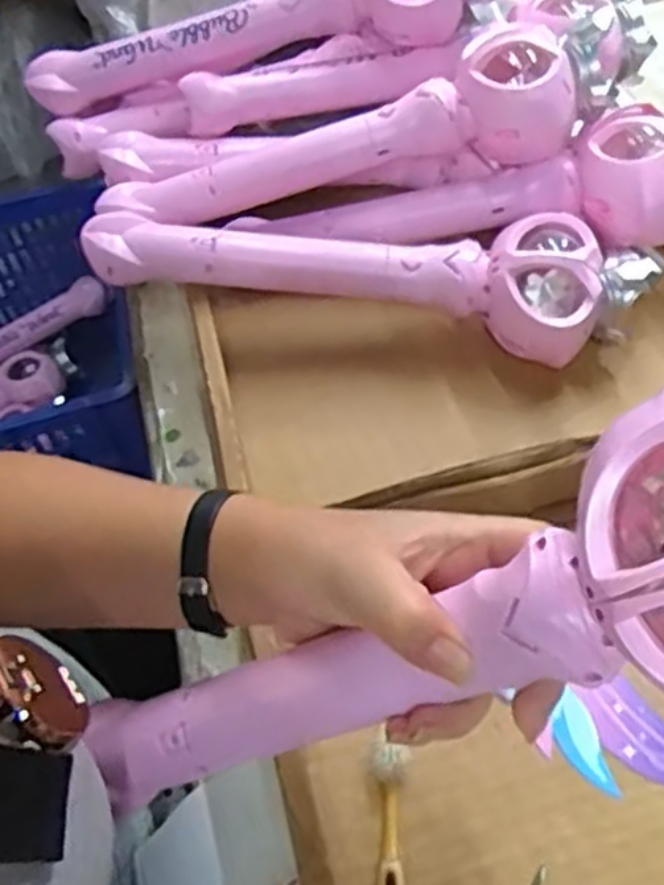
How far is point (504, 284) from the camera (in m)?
0.536
